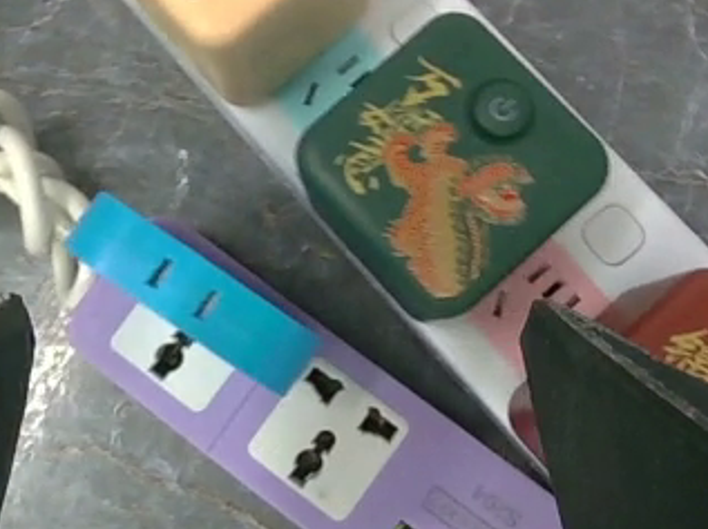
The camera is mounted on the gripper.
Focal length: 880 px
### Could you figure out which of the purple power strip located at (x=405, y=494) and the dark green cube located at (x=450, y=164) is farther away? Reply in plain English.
I think the purple power strip.

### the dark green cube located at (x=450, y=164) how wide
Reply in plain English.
It measures about 2.3 inches.

